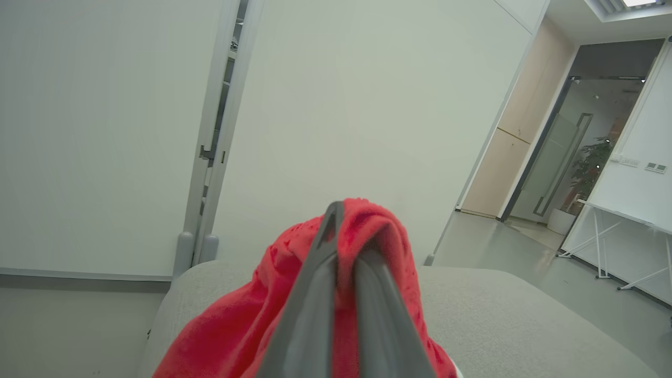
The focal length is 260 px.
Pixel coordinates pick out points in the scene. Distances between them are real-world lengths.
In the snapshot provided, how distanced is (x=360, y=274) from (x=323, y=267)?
1.1 centimetres

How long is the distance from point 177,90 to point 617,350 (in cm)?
131.3

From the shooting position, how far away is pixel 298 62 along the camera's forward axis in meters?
0.708

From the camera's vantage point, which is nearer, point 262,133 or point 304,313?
point 304,313

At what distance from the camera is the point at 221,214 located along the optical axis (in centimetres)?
77.2

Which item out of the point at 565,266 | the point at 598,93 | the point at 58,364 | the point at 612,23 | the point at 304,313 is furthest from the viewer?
the point at 598,93

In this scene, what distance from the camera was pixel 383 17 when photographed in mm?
748

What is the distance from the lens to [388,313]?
0.062 m

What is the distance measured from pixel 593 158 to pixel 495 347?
198.06 inches

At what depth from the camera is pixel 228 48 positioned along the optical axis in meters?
0.641

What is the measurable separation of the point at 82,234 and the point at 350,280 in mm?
887

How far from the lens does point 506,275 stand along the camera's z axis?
2.888 feet

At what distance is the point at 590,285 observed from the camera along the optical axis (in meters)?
2.220

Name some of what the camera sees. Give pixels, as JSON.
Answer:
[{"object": "white wall", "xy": [637, 191]}]

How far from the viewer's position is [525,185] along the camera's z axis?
3747 mm

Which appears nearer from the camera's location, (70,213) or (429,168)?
(70,213)

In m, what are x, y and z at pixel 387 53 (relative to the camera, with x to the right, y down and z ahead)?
(0.162, -0.417, 0.789)

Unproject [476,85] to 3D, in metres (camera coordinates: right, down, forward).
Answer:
(0.529, -0.385, 0.954)
